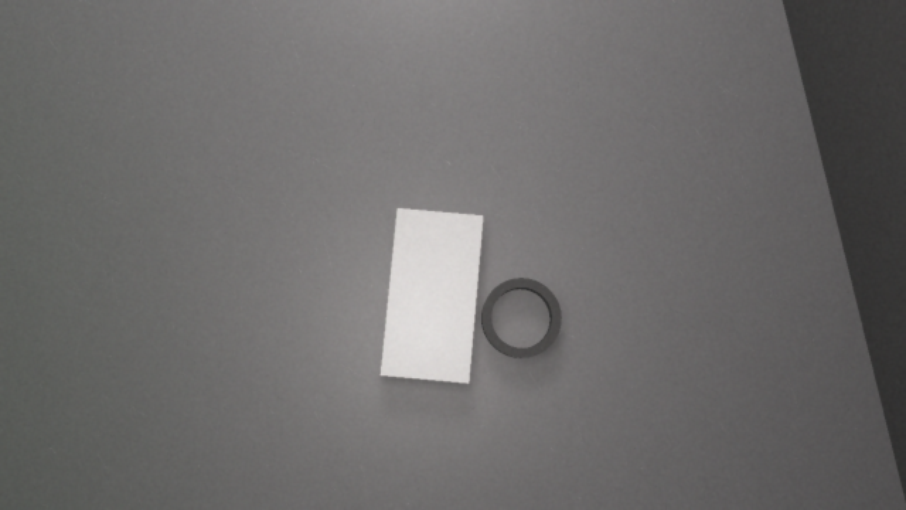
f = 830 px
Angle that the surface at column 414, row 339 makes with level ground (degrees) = 0
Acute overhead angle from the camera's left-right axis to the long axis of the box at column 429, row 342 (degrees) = 85
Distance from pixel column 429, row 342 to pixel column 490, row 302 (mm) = 91
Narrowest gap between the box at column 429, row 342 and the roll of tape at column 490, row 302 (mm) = 9
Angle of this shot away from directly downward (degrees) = 8
